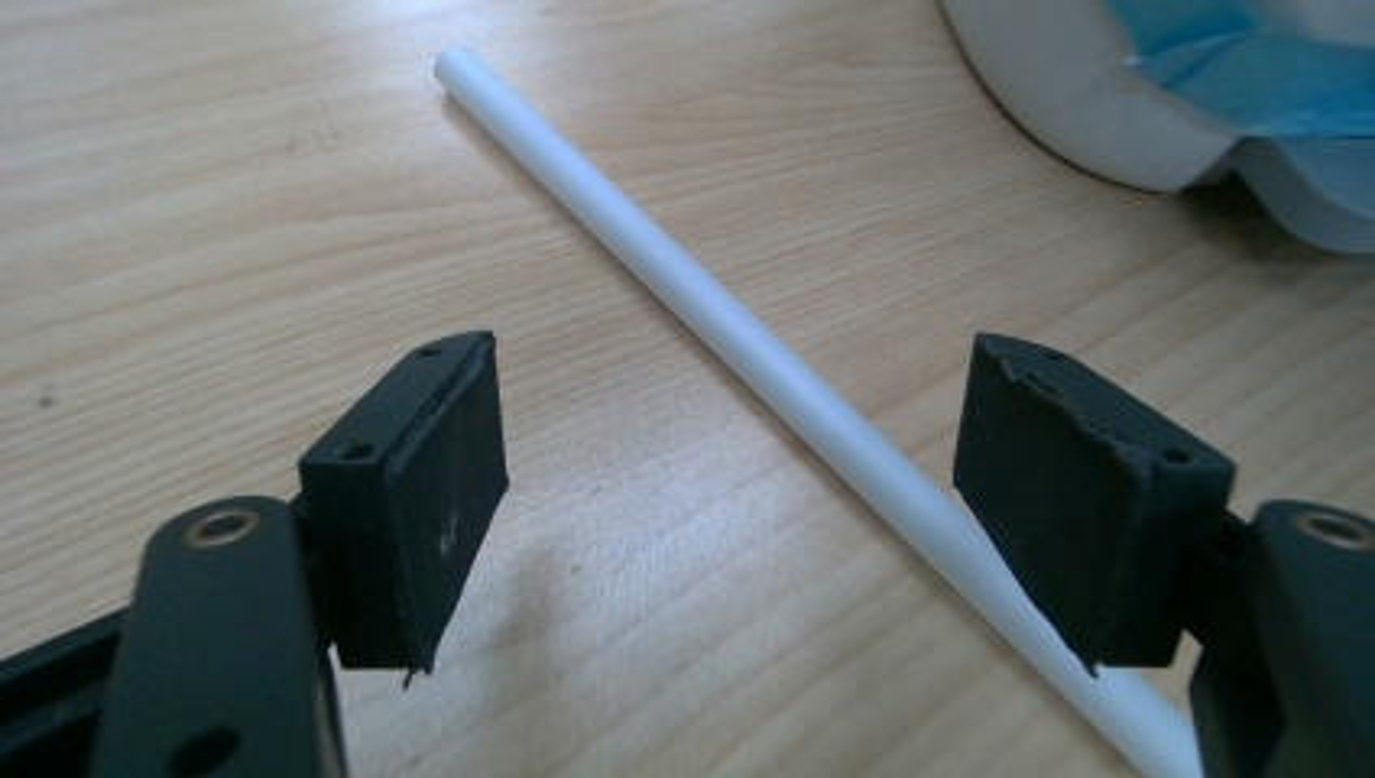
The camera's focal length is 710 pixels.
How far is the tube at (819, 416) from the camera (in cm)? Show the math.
Physical size ≈ 1.1 cm
Endpoints: (800, 437), (838, 397)
Size in pixels = sqrt((838 - 800)^2 + (437 - 397)^2) = 55 px
Depth = focal length * physical size / size in pixels = 710 * 1.1 / 55 = 14.2 cm
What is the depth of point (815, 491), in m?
0.143
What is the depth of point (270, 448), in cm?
13.9
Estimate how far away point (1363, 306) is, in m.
0.181
